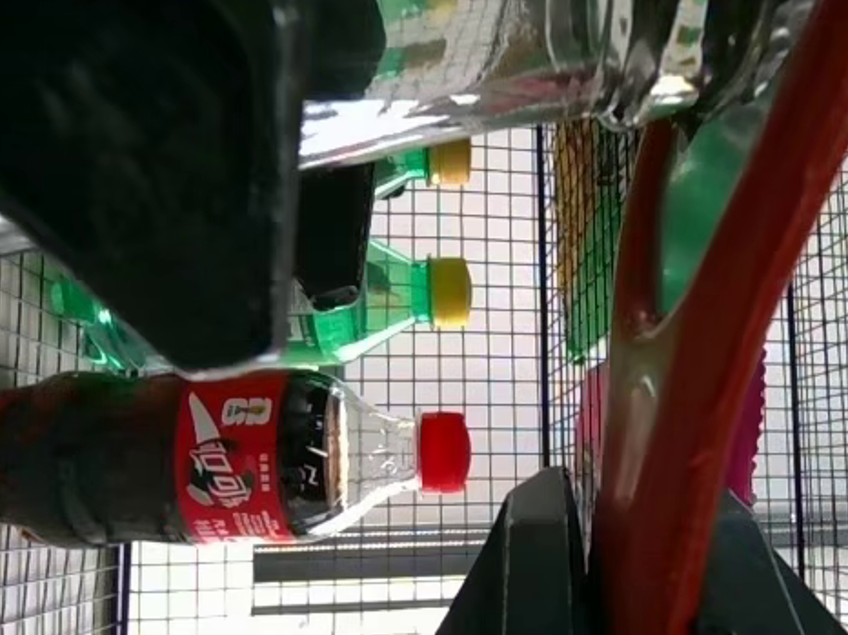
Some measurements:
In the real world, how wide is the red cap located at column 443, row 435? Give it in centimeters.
Around 1.7 cm

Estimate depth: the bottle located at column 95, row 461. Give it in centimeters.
Around 21.7 cm

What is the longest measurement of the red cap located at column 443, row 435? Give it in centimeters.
Around 2.8 cm

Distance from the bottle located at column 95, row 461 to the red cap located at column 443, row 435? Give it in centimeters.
Around 10.7 cm

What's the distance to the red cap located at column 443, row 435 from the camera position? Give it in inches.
Around 9.6 in

